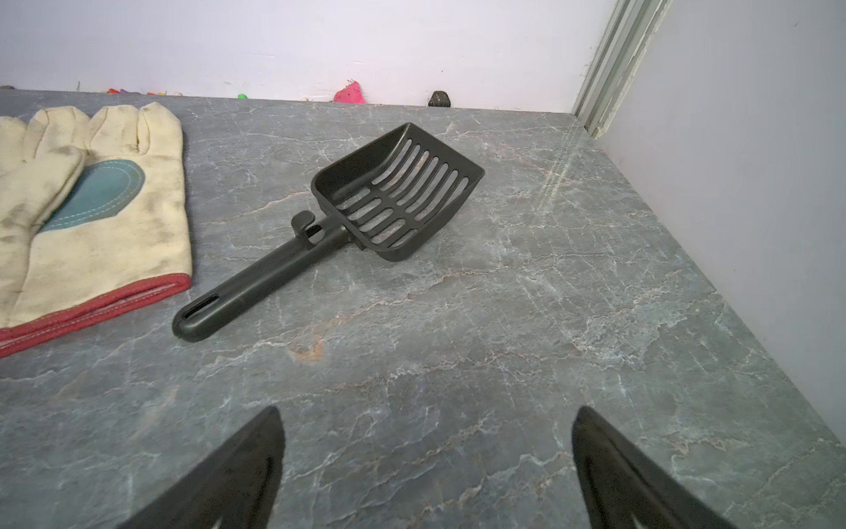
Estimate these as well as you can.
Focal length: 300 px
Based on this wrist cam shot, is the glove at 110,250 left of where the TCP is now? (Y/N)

Y

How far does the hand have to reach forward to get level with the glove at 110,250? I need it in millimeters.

114 millimeters

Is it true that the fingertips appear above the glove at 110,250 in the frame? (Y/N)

N

